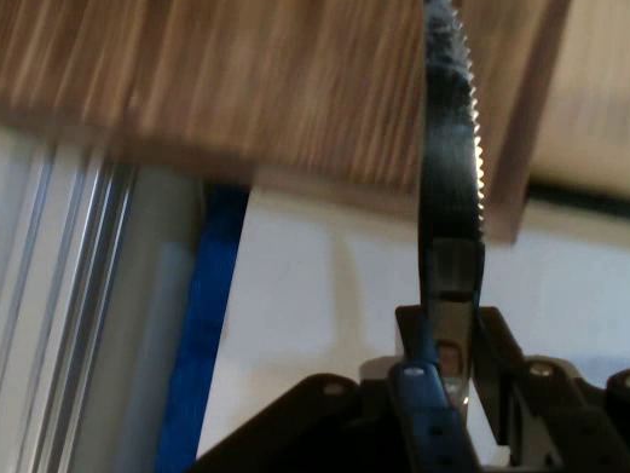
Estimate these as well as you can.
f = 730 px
Query: Say the depth of the spot at pixel (x=375, y=282). Tell me briefly.
Result: Roughly 48.5 centimetres.
Query: Length of the straight line joining the spot at pixel (x=375, y=282) and the spot at pixel (x=183, y=328)? Tell me briefly.
Result: That's roughly 34.7 centimetres.
Query: Is the spot at pixel (x=183, y=328) in excess of 100 centimetres from the lens? Answer yes or no.
Result: no
Query: How much more remote from the camera is the spot at pixel (x=590, y=373) than the spot at pixel (x=573, y=432)? Tell me briefly.
Result: Roughly 33.4 centimetres.
Query: i need the depth for the spot at pixel (x=596, y=157)
Tell me briefly.
Result: It's roughly 39.2 centimetres from the lens.
Query: How distant is the spot at pixel (x=573, y=432) from the spot at pixel (x=171, y=272)? Tell me briefly.
Result: About 68.1 centimetres, straight-line.
Query: distance from the spot at pixel (x=590, y=373) to the spot at pixel (x=596, y=157)? Tell me briefly.
Result: They're about 13.5 centimetres apart.
Query: Along the viewing direction, how far away is the spot at pixel (x=91, y=299)? Tell me briefly.
Result: Estimated at 57.0 centimetres.
